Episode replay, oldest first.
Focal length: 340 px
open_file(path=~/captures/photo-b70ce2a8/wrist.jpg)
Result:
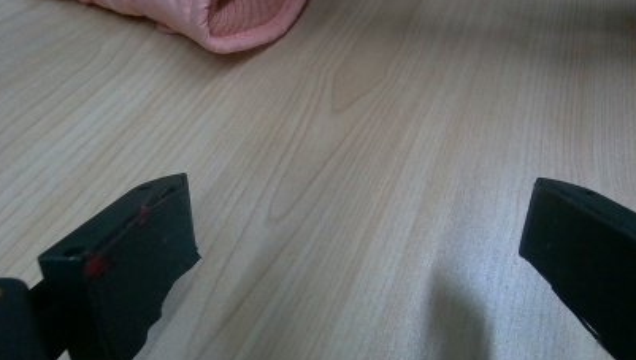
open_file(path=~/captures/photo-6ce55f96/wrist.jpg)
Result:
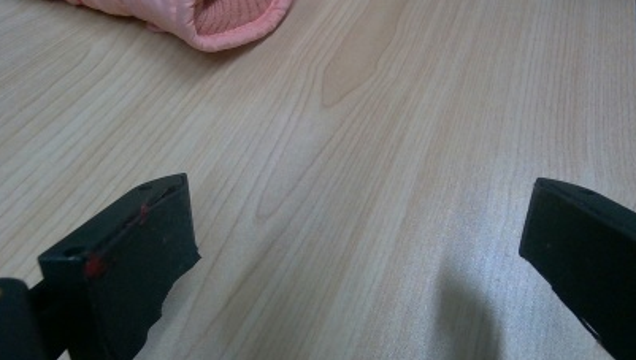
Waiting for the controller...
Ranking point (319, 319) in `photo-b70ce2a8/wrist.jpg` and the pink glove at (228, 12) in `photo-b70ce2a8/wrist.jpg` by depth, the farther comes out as the pink glove at (228, 12) in `photo-b70ce2a8/wrist.jpg`.
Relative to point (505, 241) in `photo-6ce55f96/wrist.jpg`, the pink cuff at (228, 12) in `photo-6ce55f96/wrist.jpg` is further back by 4.9 centimetres.
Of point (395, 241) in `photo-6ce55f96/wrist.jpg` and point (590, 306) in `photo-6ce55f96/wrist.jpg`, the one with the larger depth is point (395, 241) in `photo-6ce55f96/wrist.jpg`.
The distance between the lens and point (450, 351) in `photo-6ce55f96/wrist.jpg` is 9.7 centimetres.
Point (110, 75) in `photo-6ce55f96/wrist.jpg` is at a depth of 16.7 centimetres.
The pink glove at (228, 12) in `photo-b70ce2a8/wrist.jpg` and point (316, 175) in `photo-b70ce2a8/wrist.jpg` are 9.5 centimetres apart.
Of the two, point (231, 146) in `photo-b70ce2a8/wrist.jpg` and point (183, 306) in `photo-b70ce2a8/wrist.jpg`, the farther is point (231, 146) in `photo-b70ce2a8/wrist.jpg`.
